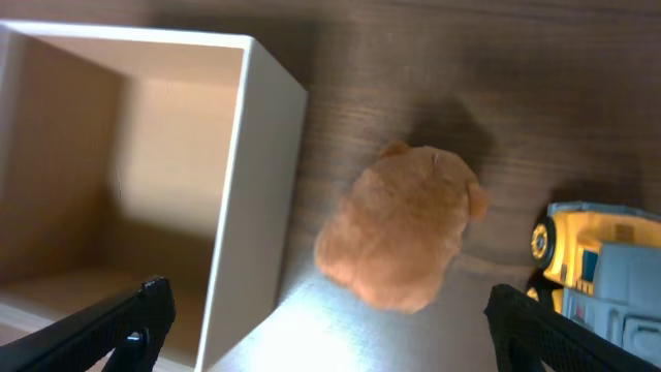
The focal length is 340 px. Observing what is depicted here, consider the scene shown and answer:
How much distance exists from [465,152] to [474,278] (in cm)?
9.2

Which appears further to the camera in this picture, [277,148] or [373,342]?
[373,342]

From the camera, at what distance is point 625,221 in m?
0.185

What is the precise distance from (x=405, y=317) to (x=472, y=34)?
21.7 centimetres

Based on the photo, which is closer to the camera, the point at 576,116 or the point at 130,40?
the point at 130,40

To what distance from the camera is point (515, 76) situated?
24.0 centimetres

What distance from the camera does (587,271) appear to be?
18.0 centimetres

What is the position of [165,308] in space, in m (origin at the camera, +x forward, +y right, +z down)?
(0.095, -0.046, 0.035)

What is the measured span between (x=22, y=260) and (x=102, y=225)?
6.7 centimetres

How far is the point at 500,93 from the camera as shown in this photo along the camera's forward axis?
24.2 cm

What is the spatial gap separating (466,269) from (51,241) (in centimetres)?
32.7

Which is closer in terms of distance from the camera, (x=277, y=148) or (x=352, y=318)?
(x=277, y=148)

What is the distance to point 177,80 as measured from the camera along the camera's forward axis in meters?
0.289

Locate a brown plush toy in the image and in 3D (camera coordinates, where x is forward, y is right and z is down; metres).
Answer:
(398, 238), at (0.171, 0.036, 0.027)

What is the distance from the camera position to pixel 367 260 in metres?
0.181

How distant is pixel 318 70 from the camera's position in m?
0.271

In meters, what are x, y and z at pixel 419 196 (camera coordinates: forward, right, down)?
(0.175, 0.048, 0.006)

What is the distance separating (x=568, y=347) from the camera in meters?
0.065
